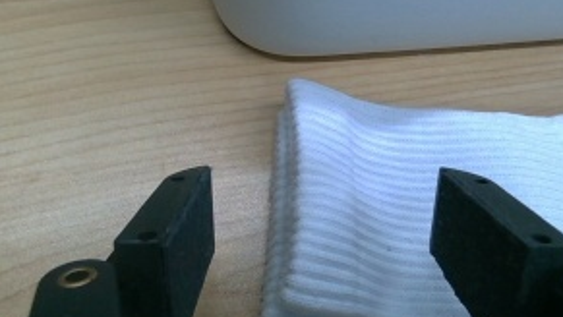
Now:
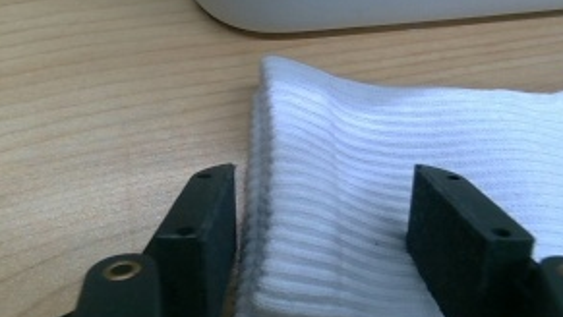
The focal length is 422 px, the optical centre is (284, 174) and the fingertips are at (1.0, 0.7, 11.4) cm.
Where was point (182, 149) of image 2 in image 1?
[212, 161]
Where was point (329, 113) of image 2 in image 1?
[348, 130]
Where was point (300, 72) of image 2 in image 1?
[322, 93]
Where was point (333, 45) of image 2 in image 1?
[349, 68]
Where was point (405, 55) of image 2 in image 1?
[415, 79]
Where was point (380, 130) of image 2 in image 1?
[394, 147]
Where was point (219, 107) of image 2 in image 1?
[246, 123]
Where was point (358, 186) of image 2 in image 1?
[374, 197]
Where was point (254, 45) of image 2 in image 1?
[277, 67]
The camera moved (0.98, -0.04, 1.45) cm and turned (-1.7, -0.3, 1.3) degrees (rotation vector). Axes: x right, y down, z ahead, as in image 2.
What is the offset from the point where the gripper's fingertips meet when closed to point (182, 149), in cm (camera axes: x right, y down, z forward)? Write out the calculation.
In image 1: (212, 161)
Lens distortion: small
Corrected for the turn = (212, 161) rotated by (1.7, 0.3, -1.3) degrees = (214, 150)
Shift in x = 214 - 182 = 32 px
Pixels from centre = 214 - 284 = -70 px
Depth = (focal length * move right - pixels from centre * move ahead) / shift = (422 * 0.98 - (-70) * 1.45) / 32 = (413.56 - (-101.5)) / 32 = 515.06 / 32 = 16.1 cm
Right of the camera = (x - centre x) * depth / focal length = (182 - 284) * 16.1 / 422 = -3.9 cm
Down from the camera = (y - centre y) * depth / focal length = (149 - 174) * 16.1 / 422 = -1.0 cm
From the fingertips = (right, down, depth) - fingertips = (-3.9, -1.0, 16.1) - (1.0, 0.7, 11.4) = (-4.9, -1.7, 4.7) cm
Would the fingertips close on that exact spot? no
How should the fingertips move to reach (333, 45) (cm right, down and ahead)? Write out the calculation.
In image 1: (349, 68)
Lens distortion: small
Corrected for the turn = (349, 68) rotated by (1.7, 0.3, -1.3) degrees = (349, 53)
Shift in x = 349 - 333 = 16 px
Pixels from centre = 349 - 284 = 65 px
Depth = (focal length * move right - pixels from centre * move ahead) / shift = (422 * 0.98 - 65 * 1.45) / 16 = (413.56 - 94.25) / 16 = 319.31 / 16 = 20.0 cm
Right of the camera = (x - centre x) * depth / focal length = (333 - 284) * 20.0 / 422 = 2.3 cm
Down from the camera = (y - centre y) * depth / focal length = (45 - 174) * 20.0 / 422 = -6.1 cm
From the fingertips = (right, down, depth) - fingertips = (2.3, -6.1, 20.0) - (1.0, 0.7, 11.4) = (1.3, -6.8, 8.6) cm
Would the fingertips close on that exact spot? no
